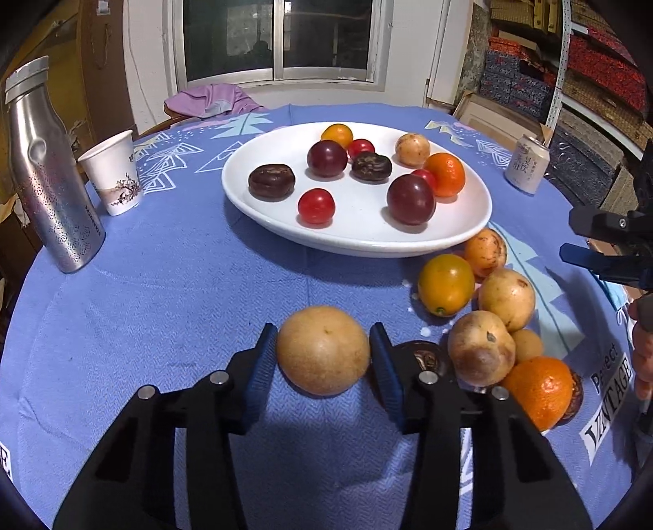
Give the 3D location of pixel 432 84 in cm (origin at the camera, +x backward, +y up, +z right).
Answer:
(-110.8, 111.8, 66.3)

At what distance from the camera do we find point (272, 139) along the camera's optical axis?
0.878ft

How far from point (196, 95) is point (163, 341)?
1079 millimetres

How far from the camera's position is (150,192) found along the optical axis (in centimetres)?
24.4

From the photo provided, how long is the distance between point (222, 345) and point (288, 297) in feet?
0.166

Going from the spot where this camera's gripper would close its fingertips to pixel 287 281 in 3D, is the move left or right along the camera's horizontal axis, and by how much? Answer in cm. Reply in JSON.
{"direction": "left", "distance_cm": 2.3}

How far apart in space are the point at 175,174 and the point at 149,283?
0.188 m

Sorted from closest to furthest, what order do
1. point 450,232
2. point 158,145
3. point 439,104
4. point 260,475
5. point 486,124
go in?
point 260,475 < point 450,232 < point 158,145 < point 486,124 < point 439,104

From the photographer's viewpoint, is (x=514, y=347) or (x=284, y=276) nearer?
(x=514, y=347)

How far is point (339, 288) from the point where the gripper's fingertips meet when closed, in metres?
0.041

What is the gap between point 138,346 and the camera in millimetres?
122

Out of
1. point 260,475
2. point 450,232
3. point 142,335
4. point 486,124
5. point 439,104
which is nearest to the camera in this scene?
point 260,475

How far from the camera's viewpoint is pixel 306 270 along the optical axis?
0.171m

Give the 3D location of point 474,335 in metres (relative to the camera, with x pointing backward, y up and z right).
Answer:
(-0.112, -0.036, 0.080)

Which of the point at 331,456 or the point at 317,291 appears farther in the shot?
the point at 317,291

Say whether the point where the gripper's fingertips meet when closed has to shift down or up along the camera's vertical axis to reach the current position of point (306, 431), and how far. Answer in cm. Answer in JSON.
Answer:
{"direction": "down", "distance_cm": 4.5}

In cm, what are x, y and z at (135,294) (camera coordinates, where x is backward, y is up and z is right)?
(-14.8, -2.0, -13.9)

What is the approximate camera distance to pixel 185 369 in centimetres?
11.8

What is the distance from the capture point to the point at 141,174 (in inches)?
11.02

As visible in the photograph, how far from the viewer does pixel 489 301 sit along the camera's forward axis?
134 mm

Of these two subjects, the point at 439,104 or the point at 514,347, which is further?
the point at 439,104

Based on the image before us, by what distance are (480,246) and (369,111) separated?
46.2 cm

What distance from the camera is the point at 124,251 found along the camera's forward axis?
0.178 m

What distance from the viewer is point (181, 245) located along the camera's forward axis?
0.604 ft

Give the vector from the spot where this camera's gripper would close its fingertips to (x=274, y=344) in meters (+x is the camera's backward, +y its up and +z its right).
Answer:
(0.017, -0.001, -0.023)

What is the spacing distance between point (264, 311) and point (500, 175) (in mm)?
435

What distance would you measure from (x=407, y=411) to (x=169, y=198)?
0.928 ft
